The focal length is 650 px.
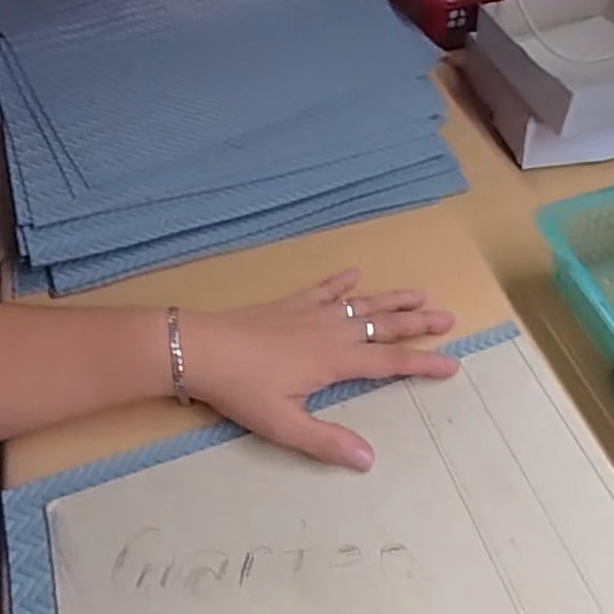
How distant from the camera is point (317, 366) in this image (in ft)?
1.250

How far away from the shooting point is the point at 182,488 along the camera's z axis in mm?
375

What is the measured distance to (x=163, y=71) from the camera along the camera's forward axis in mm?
544

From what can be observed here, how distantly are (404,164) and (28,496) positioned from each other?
33.1 cm

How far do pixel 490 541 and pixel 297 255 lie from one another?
9.09 inches

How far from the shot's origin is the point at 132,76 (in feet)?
1.770

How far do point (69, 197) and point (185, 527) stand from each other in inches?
9.22

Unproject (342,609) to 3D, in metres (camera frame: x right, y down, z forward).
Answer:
(0.018, 0.151, 0.335)

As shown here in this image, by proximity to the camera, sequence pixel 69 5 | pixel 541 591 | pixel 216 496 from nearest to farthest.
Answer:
1. pixel 541 591
2. pixel 216 496
3. pixel 69 5

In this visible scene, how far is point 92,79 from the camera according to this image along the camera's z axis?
539 millimetres

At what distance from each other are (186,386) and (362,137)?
242mm

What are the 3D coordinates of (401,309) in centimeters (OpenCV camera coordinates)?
(6.1, 0.1, 42.1)

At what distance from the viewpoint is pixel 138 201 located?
0.461 m

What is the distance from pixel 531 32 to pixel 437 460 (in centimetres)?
34.8

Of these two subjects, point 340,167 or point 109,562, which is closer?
point 109,562

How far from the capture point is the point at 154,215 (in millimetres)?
460

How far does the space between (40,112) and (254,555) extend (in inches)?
14.04

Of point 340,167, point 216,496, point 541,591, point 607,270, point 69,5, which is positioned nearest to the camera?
point 541,591

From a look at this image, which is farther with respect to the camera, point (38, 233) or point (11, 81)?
point (11, 81)

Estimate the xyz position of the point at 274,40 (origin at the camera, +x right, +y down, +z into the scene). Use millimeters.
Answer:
(-28, -235, 567)

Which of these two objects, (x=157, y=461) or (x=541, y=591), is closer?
(x=541, y=591)

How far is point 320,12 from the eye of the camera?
1.907 feet

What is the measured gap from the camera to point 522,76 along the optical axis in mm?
485
